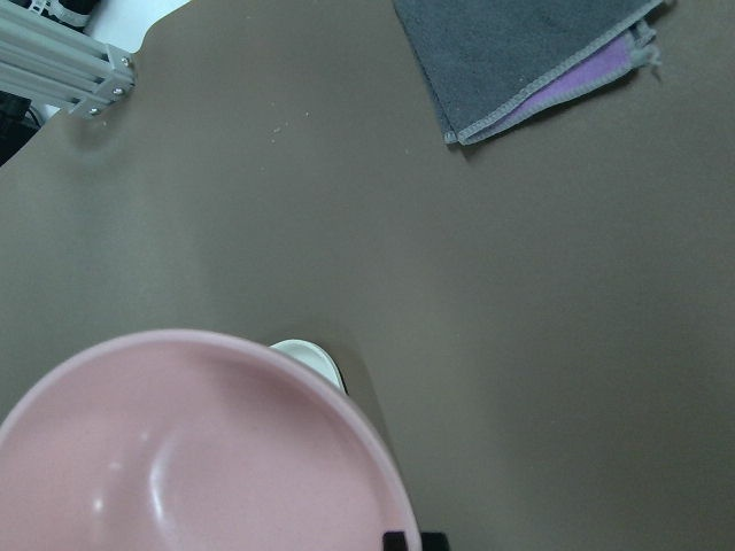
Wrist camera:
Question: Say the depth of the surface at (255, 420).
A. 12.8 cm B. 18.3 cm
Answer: B. 18.3 cm

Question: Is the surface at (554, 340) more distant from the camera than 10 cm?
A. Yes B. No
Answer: A. Yes

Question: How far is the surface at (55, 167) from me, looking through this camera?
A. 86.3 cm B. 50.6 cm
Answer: B. 50.6 cm

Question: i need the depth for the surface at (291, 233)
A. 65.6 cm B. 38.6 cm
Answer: B. 38.6 cm

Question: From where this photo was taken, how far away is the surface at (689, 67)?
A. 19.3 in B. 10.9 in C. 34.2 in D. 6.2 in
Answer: B. 10.9 in

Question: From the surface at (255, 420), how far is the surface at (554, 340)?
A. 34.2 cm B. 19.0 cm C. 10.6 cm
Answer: B. 19.0 cm

